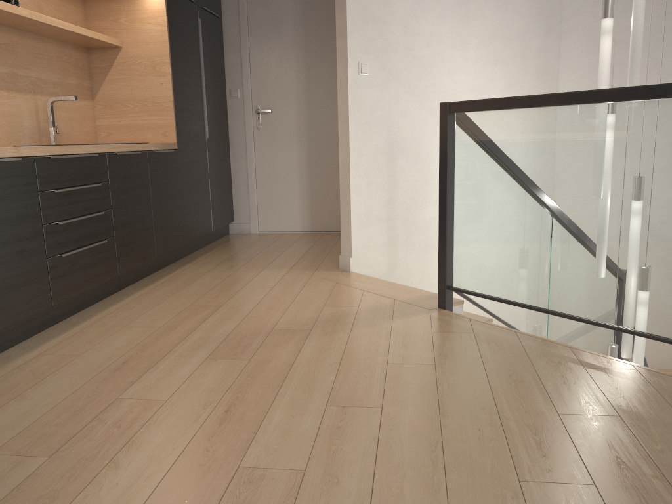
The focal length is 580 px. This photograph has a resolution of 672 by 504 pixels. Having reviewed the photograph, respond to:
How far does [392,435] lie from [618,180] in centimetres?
127

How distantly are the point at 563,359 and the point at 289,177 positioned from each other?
11.6ft

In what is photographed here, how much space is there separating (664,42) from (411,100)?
94.5 inches

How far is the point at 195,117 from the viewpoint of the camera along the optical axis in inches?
177

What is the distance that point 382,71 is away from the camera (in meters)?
3.69

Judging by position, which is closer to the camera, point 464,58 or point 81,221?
point 81,221

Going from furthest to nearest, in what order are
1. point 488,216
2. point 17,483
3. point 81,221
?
point 81,221 → point 488,216 → point 17,483

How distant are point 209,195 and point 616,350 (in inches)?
126

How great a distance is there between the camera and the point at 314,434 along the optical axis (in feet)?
5.59

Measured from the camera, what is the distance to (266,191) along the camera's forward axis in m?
5.37

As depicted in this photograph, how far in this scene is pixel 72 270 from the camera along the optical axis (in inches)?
113

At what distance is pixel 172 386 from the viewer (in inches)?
81.3

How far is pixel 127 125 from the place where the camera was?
13.6 ft

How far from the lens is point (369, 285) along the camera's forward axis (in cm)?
339

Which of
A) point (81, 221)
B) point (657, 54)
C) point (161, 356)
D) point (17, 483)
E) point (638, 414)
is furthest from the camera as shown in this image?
point (657, 54)

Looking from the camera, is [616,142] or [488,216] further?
[488,216]

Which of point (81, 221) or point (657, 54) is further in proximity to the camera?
point (657, 54)

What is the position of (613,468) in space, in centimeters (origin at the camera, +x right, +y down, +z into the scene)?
(71, 55, 149)

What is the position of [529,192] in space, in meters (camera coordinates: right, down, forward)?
(0.81, -0.25, 2.44)

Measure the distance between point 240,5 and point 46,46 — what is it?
195cm

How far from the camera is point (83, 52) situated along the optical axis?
4016 mm

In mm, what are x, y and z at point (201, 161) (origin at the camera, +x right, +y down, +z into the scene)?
(-1067, -717, 4626)

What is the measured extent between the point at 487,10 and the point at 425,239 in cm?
172
